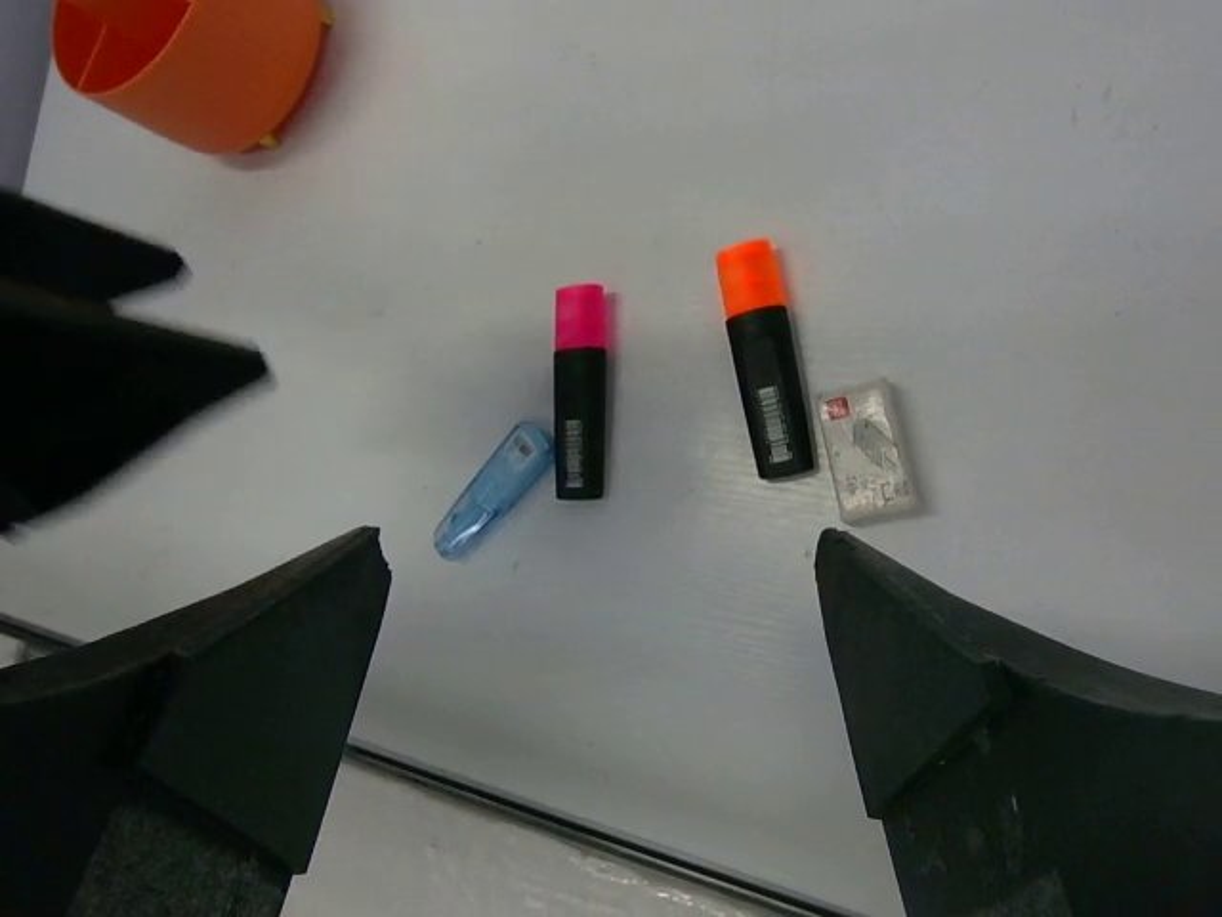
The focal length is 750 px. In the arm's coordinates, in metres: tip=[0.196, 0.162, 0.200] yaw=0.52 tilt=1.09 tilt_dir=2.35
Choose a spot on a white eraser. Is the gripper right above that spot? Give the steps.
White eraser: pixel (867, 449)
Where the gripper would land: (815, 562)
Error right in the picture ~ 0.026 m
Error up in the picture ~ 0.044 m
Picture right, in the arm's axes = (cos(yaw), sin(yaw)) = (cos(0.52), sin(0.52)) = (0.868, 0.497)
Picture up, in the arm's axes = (-sin(yaw), cos(yaw)) = (-0.497, 0.868)
Move = error right * picture right + error up * picture up = 0.026 * (0.868, 0.497) + 0.044 * (-0.497, 0.868) = (0.001, 0.051) m
Target = tip + move = (0.196, 0.162) + (0.001, 0.051) = (0.197, 0.213) m
Distance to move = sqrt(0.001**2 + 0.051**2) = 0.051 m
Lined up (within 0.02 m)? 0.051 >= 0.02, so no
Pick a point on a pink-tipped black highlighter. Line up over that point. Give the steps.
Pink-tipped black highlighter: pixel (581, 392)
Where the gripper would land: (815, 562)
Error right in the picture ~ -0.104 m
Error up in the picture ~ 0.080 m
Picture right, in the arm's axes = (cos(yaw), sin(yaw)) = (cos(0.52), sin(0.52)) = (0.868, 0.497)
Picture up, in the arm's axes = (-sin(yaw), cos(yaw)) = (-0.497, 0.868)
Move = error right * picture right + error up * picture up = -0.104 * (0.868, 0.497) + 0.080 * (-0.497, 0.868) = (-0.130, 0.018) m
Target = tip + move = (0.196, 0.162) + (-0.130, 0.018) = (0.066, 0.180) m
Distance to move = sqrt((-0.130)**2 + 0.018**2) = 0.131 m
Lined up already (within 0.02 m)? 0.131 >= 0.02, so no
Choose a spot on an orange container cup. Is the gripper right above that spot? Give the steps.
Orange container cup: pixel (191, 67)
Where the gripper would land: (815, 562)
Error right in the picture ~ -0.320 m
Error up in the picture ~ 0.276 m
Picture right, in the arm's axes = (cos(yaw), sin(yaw)) = (cos(0.52), sin(0.52)) = (0.868, 0.497)
Picture up, in the arm's axes = (-sin(yaw), cos(yaw)) = (-0.497, 0.868)
Move = error right * picture right + error up * picture up = -0.320 * (0.868, 0.497) + 0.276 * (-0.497, 0.868) = (-0.415, 0.081) m
Target = tip + move = (0.196, 0.162) + (-0.415, 0.081) = (-0.219, 0.243) m
Distance to move = sqrt((-0.415)**2 + 0.081**2) = 0.423 m
Lined up (within 0.02 m)? 0.423 >= 0.02, so no
